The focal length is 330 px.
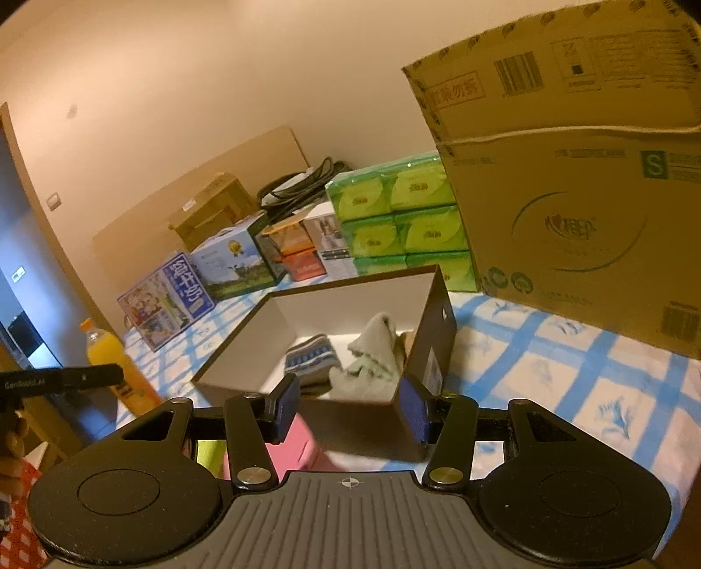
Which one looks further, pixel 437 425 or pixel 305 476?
pixel 437 425

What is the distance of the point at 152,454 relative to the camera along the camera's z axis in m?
0.061

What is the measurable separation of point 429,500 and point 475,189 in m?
0.452

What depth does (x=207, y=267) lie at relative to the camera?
102.1cm

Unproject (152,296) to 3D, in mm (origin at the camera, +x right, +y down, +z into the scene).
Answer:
(-644, -15, 931)

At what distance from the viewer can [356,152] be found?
4.823ft

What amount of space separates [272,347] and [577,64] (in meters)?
0.645

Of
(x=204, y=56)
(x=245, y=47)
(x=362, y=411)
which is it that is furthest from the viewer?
(x=245, y=47)

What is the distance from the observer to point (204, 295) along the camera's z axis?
103.5cm

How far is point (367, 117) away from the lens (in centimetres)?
126.2

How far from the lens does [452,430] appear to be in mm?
81

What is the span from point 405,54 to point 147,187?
57.64 inches

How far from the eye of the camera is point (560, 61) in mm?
203

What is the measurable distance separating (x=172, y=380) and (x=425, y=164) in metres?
0.768

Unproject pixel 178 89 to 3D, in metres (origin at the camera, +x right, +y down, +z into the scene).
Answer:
(-0.993, -1.230, 1.411)

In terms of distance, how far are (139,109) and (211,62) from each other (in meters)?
0.511

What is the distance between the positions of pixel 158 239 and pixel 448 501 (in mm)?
1867

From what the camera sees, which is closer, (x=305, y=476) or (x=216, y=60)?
(x=305, y=476)

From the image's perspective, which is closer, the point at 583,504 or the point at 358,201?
the point at 583,504

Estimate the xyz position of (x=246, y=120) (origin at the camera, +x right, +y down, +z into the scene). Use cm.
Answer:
(-61.5, -108.1, 166.7)

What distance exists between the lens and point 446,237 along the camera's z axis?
542mm

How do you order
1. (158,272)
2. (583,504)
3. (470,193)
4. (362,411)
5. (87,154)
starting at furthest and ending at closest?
(87,154)
(158,272)
(470,193)
(362,411)
(583,504)

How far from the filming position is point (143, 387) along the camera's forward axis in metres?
0.595
